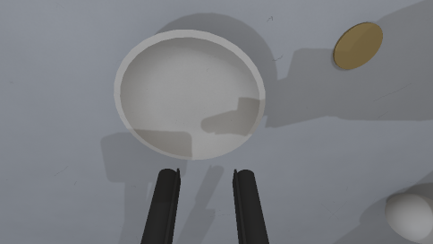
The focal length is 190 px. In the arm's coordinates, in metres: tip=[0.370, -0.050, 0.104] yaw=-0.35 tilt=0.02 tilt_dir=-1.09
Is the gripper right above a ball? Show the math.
Ball: pixel (415, 218)
Spot straight below the gripper: (206, 134)
Offset right in the picture ≈ 0.180 m
Offset up in the picture ≈ -0.073 m
Picture right, in the arm's axes = (cos(yaw), sin(yaw)) = (cos(-0.35), sin(-0.35)) = (0.939, -0.343)
Picture up, in the arm's axes = (-sin(yaw), cos(yaw)) = (0.343, 0.939)
Move = offset right × picture right + offset up × picture up = 0.180 × (0.939, -0.343) + (-0.073) × (0.343, 0.939) = (0.144, -0.130) m
Goal = tip + move = (0.370, -0.050) + (0.144, -0.130) = (0.514, -0.180) m
Length of the move = √(0.144² + (-0.130)²) = 0.194 m
Lined up (within 0.02 m)? 0.194 ≥ 0.02, so no
